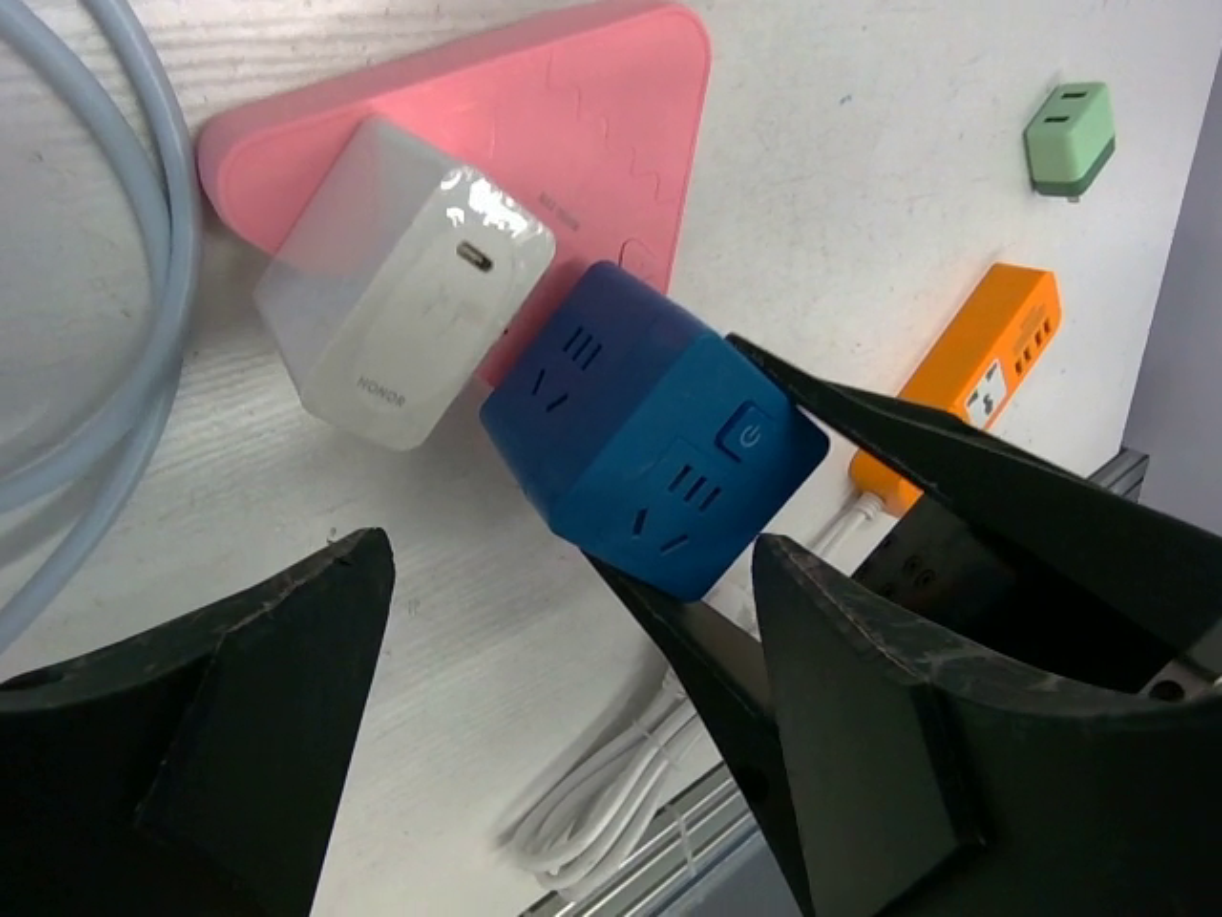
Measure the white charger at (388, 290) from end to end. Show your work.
Physical span ≈ 5.9 cm
Edge pixels: (307, 409), (473, 168)
Apparent span = √((473 - 307)² + (409 - 168)²) = 293 px
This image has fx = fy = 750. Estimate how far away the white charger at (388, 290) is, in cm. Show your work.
Distance from the camera = focal length × physical span / apparent span = 750 × 5.9 / 293 = 15.1 cm
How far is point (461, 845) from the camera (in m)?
0.330
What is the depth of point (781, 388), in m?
0.185
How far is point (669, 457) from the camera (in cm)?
17.7
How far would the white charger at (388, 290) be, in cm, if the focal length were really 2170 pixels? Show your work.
Distance from the camera = focal length × physical span / apparent span = 2170 × 5.9 / 293 = 43.7 cm
